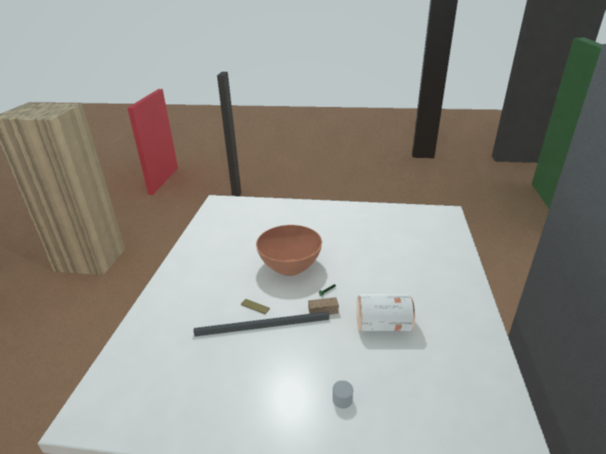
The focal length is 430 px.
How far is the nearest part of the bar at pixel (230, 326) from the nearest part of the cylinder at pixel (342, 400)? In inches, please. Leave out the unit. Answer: 7
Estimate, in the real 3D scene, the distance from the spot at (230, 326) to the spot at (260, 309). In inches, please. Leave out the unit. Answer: 3
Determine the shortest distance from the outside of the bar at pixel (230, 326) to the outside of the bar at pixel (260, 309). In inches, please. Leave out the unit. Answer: 1
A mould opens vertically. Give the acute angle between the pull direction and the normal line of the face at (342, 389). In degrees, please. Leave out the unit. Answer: 0
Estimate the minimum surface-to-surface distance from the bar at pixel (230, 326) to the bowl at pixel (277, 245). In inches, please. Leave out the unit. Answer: 5
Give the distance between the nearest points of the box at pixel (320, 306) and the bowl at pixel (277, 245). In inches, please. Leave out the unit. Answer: 3
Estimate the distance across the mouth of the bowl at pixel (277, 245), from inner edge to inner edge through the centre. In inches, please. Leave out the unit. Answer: 6
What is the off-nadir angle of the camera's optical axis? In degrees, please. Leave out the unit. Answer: 58
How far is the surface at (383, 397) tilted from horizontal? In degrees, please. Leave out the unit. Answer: 0
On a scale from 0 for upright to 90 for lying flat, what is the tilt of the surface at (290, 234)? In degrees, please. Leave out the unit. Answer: 23
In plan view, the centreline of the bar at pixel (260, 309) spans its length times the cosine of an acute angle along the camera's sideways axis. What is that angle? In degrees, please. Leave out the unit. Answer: 29
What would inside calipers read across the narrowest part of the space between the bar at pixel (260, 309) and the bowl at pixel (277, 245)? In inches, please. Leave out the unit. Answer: 3
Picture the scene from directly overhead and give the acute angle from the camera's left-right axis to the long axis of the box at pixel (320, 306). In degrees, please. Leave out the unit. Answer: 8
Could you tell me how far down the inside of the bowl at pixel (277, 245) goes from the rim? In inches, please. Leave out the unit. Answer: 3
